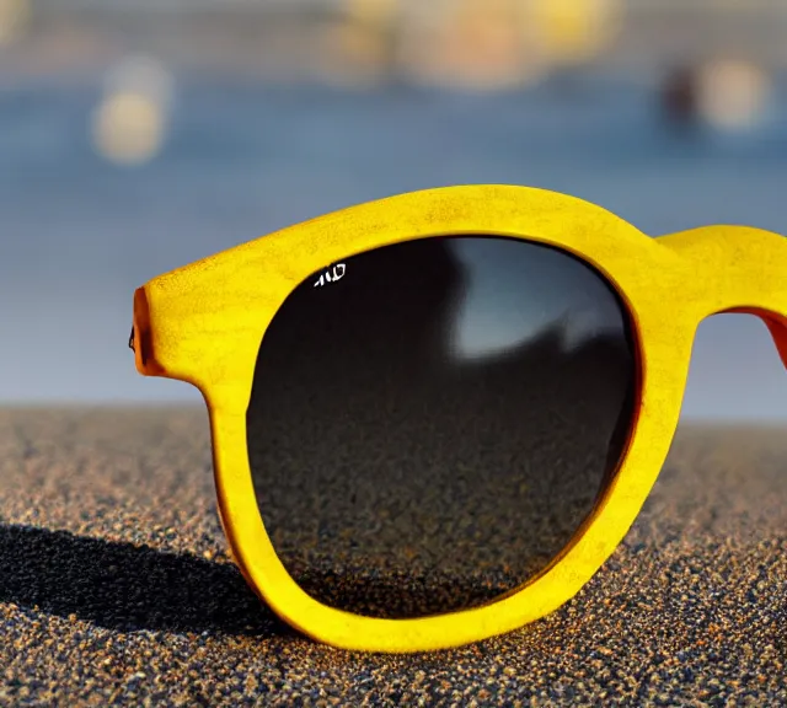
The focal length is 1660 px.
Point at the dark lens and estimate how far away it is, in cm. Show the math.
Pixel: (439, 420)
Endpoints: (284, 564), (598, 273)
Apparent span = sqrt((598 - 284)^2 + (564 - 273)^2) = 428 px
Real span ≈ 5.1 cm
Depth = focal length * real span / apparent span = 1660 * 5.1 / 428 = 19.8 cm
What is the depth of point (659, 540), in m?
0.242
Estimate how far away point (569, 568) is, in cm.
20.5
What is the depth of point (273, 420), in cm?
19.1
